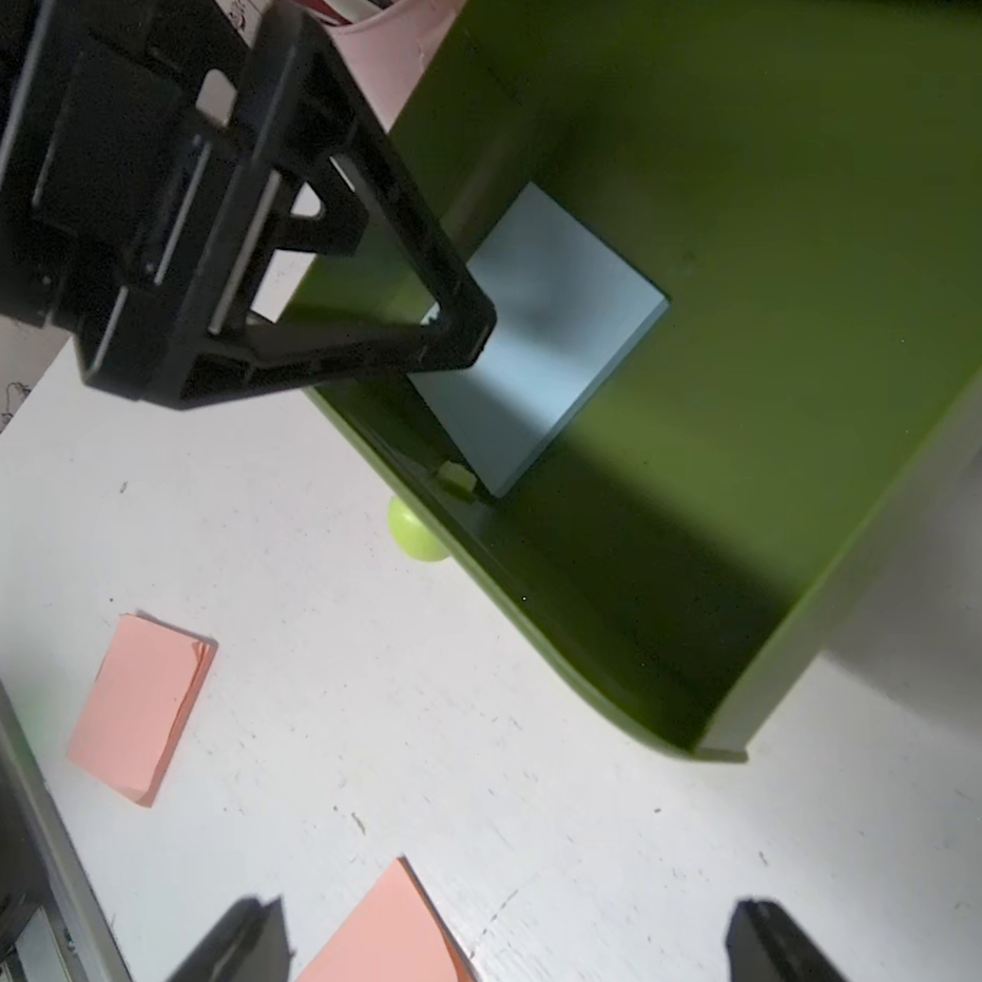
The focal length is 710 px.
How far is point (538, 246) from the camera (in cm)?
24.1
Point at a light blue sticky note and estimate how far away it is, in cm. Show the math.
Pixel: (578, 307)
Edge pixels: (443, 426), (600, 242)
Size in pixels = sqrt((600 - 443)**2 + (426 - 242)**2) = 242 px
Real size ~ 7.6 cm
Distance = focal length * real size / size in pixels = 710 * 7.6 / 242 = 22.3 cm
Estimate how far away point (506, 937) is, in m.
0.24
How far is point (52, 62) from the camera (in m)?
0.12
